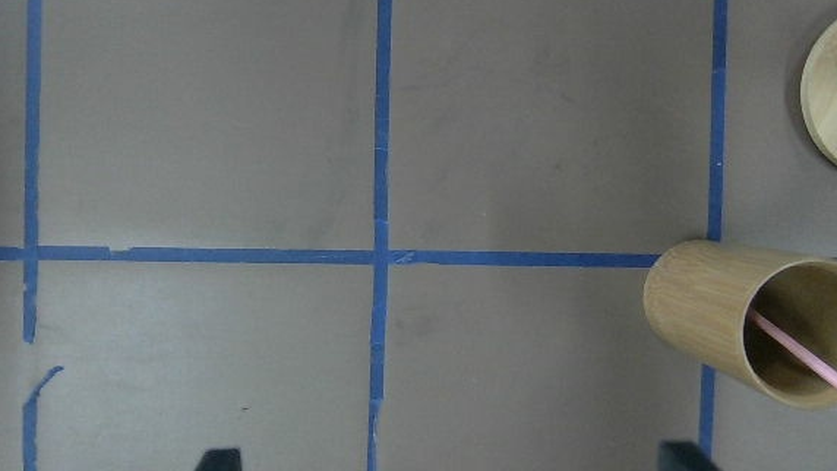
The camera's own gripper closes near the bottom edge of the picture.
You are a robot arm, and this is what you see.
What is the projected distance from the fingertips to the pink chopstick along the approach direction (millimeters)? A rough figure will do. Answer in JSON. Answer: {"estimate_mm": 241}
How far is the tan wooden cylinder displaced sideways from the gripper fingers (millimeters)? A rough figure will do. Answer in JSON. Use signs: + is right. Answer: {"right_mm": 170}
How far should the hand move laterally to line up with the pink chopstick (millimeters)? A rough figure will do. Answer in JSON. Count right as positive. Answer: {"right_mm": 208}
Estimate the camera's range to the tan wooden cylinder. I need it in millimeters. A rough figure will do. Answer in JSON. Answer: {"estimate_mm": 403}
